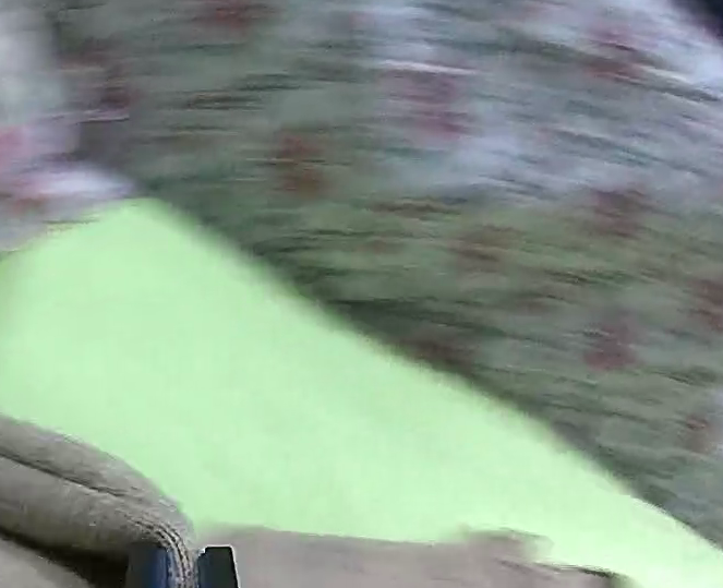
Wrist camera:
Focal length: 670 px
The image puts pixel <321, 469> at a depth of 34.5 cm.
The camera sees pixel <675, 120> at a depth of 42.2 cm.
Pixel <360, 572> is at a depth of 30.6 cm.
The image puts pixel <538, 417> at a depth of 53.0 cm.
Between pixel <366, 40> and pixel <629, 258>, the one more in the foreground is pixel <366, 40>.
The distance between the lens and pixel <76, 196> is 36.6 cm.
